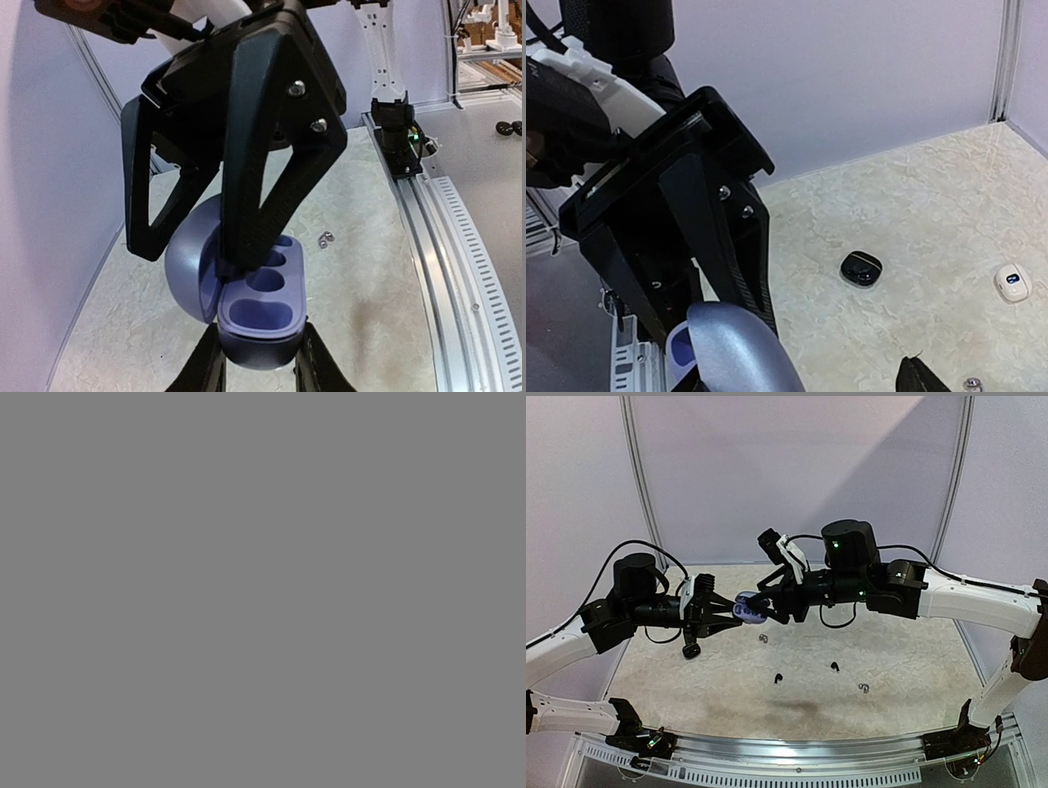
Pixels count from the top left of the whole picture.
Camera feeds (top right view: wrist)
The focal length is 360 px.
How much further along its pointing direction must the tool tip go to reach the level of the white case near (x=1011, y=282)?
Approx. 255mm

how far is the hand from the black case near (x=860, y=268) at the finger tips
Approx. 383mm

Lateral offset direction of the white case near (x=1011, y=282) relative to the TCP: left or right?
Right

